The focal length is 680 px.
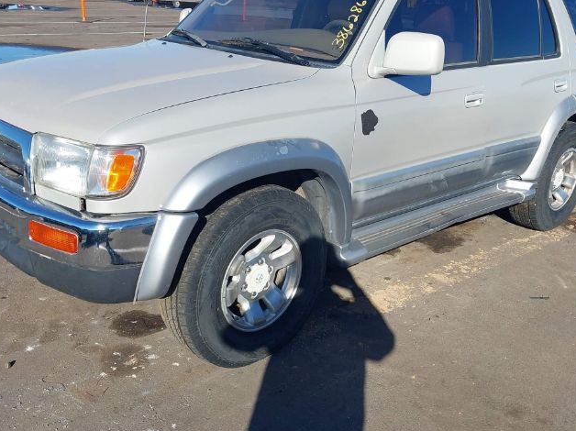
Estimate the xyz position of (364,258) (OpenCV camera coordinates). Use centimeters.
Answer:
(43, 24, 378)

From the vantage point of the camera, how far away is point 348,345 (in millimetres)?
3729

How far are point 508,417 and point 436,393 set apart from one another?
0.36 metres

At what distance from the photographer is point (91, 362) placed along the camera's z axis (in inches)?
136

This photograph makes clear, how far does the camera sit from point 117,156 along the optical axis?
282 centimetres

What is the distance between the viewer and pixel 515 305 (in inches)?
171

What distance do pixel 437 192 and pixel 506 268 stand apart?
100cm

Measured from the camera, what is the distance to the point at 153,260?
2.91 m

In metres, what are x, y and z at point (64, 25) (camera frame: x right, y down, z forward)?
(-6.80, -5.79, 20.88)

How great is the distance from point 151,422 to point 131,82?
1603 mm

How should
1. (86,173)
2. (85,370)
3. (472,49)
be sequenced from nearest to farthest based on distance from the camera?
(86,173) → (85,370) → (472,49)

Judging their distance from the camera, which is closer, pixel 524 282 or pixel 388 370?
pixel 388 370

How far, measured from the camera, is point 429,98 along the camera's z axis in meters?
3.99

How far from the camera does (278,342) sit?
11.7 ft

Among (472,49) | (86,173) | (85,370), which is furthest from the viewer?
(472,49)

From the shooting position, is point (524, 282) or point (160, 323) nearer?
point (160, 323)

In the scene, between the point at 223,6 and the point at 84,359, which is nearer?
the point at 84,359

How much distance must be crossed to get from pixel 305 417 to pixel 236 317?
625 mm

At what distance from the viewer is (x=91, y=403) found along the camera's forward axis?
314cm

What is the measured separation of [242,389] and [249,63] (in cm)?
171

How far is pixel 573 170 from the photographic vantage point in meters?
5.81

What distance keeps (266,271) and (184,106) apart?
966 mm

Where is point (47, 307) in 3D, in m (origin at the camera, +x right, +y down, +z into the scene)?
(-1.40, 0.54, 3.95)
